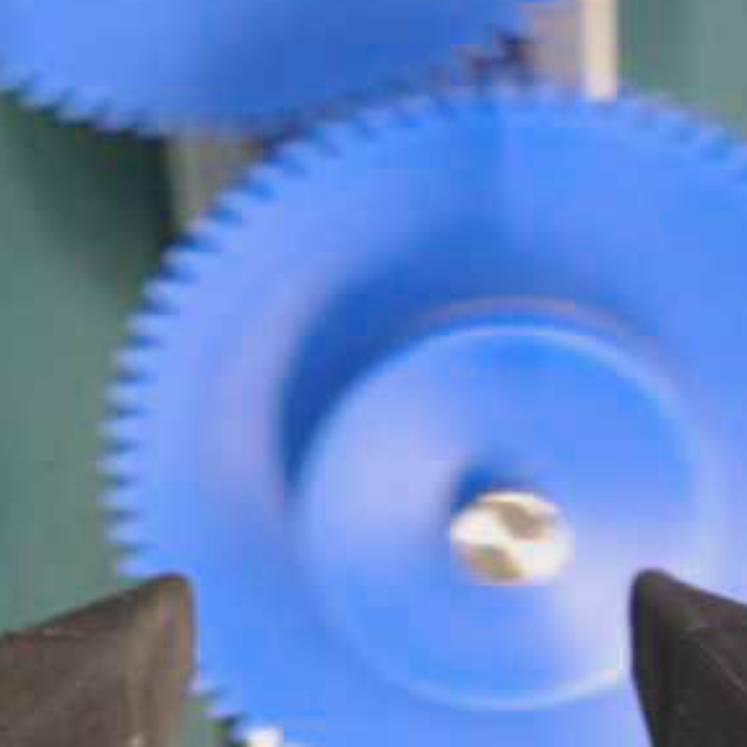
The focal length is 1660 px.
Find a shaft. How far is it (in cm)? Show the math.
Pixel: (508, 534)
Endpoints: (451, 538), (568, 538)
Span in pixels = 568 - 451 = 117 px
Actual span ≈ 1.4 cm
Distance = focal length × actual span / span in pixels = 1660 × 1.4 / 117 = 19.9 cm
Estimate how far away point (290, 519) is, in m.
0.21
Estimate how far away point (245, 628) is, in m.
0.22
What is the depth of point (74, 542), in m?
0.29
